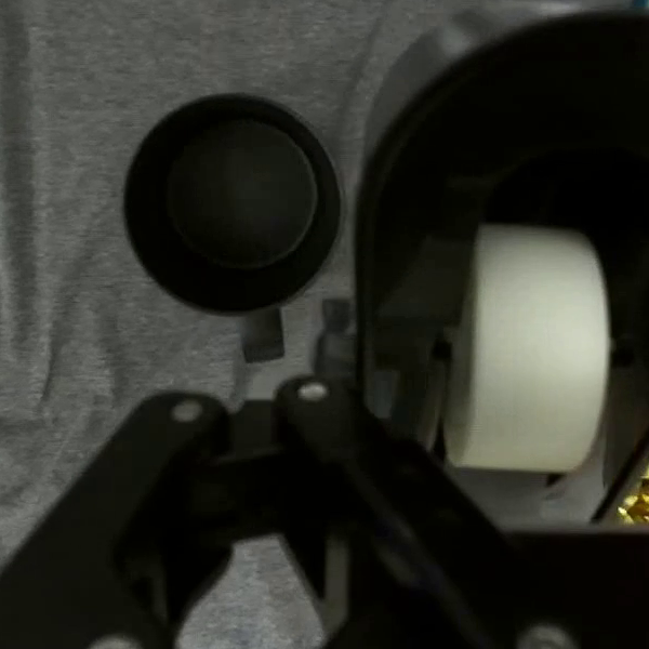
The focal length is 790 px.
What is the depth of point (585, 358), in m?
0.117
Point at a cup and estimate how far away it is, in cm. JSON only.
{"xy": [238, 196], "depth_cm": 38.0}
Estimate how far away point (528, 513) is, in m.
0.145
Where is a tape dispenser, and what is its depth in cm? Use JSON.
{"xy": [584, 142], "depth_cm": 10.4}
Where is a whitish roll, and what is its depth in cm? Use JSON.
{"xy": [529, 352], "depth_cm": 11.8}
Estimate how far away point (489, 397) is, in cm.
11.9
